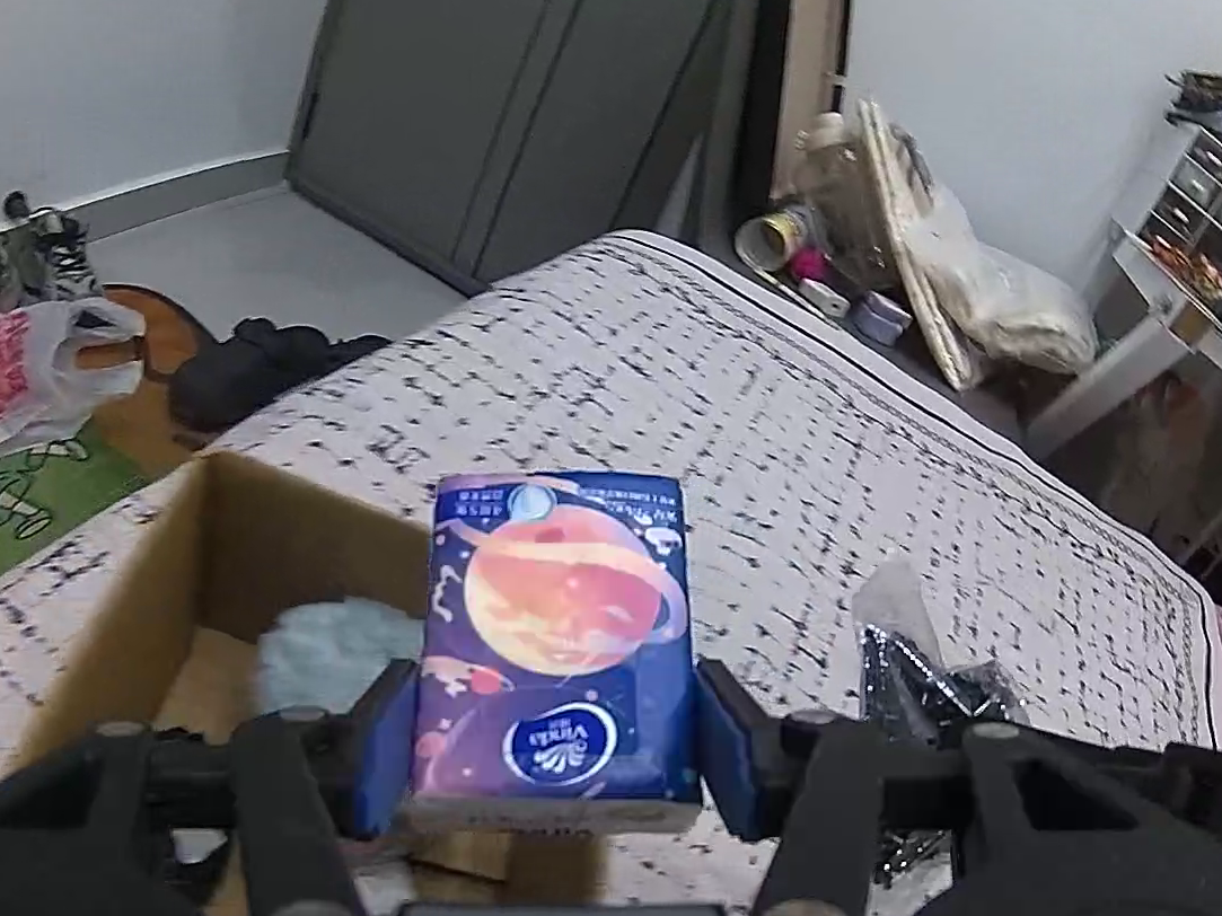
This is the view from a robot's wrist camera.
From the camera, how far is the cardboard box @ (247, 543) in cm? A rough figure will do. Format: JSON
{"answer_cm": 29}
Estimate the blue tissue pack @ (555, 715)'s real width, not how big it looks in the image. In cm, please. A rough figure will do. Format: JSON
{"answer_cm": 5}
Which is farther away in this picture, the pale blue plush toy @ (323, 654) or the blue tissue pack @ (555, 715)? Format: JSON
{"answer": "pale blue plush toy"}
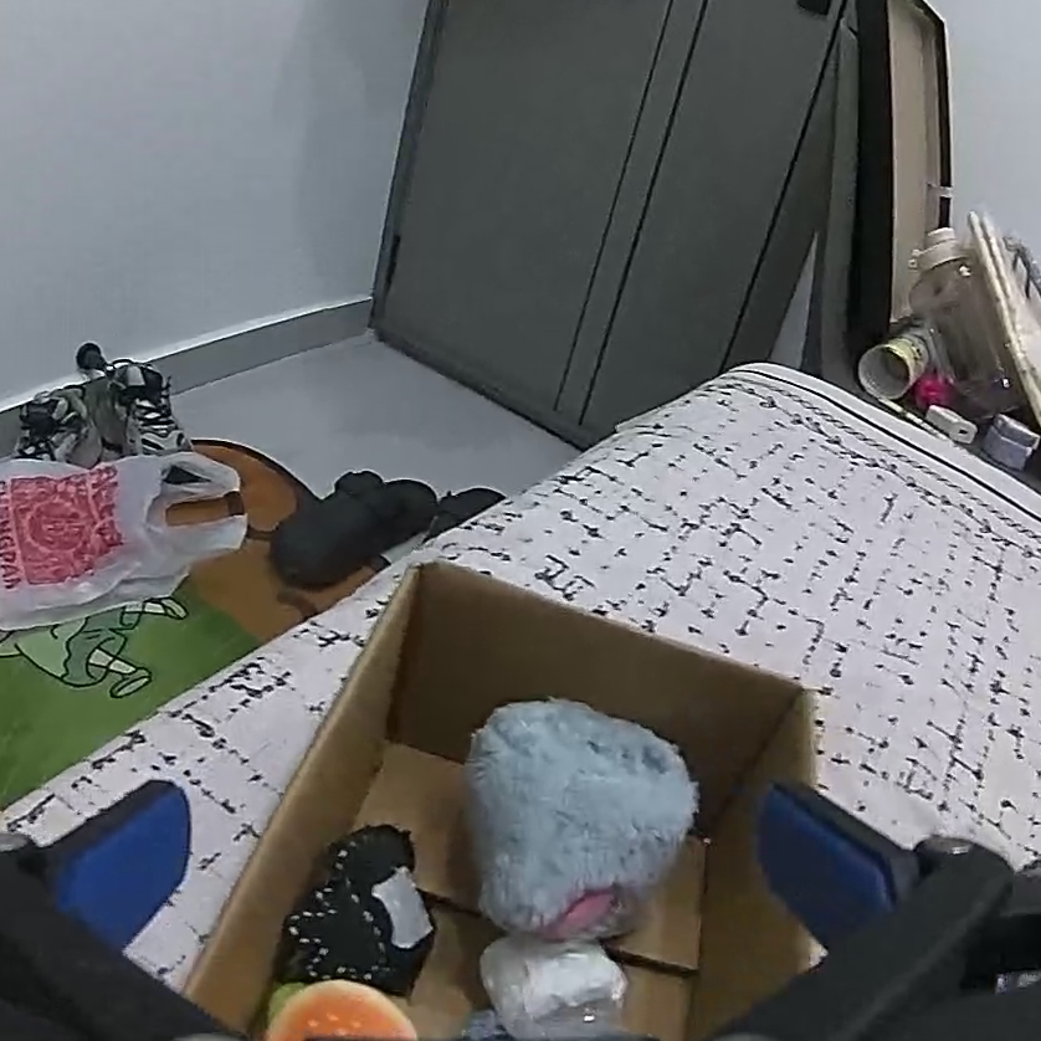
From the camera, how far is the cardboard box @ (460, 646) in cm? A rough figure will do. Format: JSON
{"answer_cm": 35}
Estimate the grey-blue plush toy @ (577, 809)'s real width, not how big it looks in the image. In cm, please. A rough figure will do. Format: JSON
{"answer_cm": 7}
